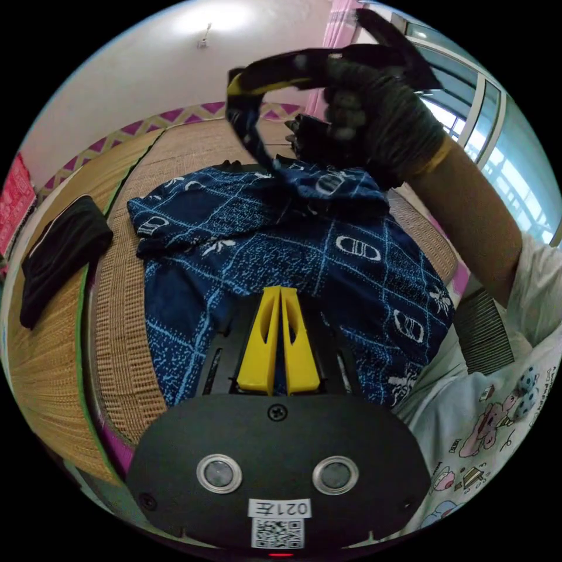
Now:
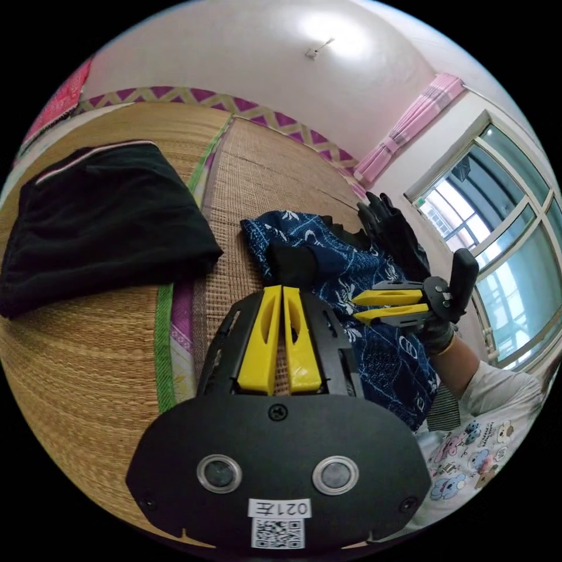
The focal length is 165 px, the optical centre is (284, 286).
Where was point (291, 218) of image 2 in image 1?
[175, 182]
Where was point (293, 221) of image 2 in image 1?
[176, 183]
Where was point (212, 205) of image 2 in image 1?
[115, 209]
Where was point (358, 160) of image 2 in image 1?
[304, 106]
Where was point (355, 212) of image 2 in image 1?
[288, 146]
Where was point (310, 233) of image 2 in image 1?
[192, 183]
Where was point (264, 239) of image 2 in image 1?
[137, 209]
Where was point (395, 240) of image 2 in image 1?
[323, 146]
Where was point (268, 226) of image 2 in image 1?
[143, 199]
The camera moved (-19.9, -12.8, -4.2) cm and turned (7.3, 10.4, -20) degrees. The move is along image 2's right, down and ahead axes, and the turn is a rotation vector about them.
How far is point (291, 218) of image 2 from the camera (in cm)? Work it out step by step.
In image 1: (175, 182)
Lens distortion: too large to triangulate
Depth by eye ≈ 28.9 cm
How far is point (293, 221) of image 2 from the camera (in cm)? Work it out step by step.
In image 1: (176, 183)
Lens distortion: too large to triangulate
Depth by eye ≈ 28.3 cm
